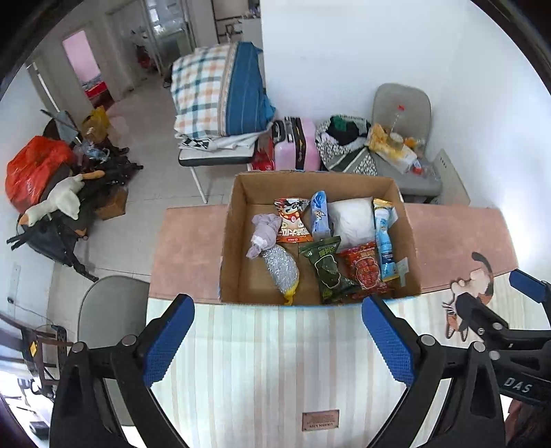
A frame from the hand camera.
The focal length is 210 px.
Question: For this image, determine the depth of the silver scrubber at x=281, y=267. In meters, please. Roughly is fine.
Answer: about 0.39 m

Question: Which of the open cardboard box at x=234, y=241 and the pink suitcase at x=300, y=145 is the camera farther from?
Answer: the pink suitcase

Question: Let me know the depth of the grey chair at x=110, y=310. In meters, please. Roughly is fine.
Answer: about 0.33 m

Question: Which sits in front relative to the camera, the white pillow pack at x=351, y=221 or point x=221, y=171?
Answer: the white pillow pack at x=351, y=221

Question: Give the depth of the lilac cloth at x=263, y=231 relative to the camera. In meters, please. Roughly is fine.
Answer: about 0.38 m

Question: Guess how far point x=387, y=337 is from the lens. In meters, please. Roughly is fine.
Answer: about 0.08 m

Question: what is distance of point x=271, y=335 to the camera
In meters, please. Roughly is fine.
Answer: about 0.38 m

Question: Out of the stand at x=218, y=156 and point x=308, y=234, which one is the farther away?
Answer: the stand at x=218, y=156

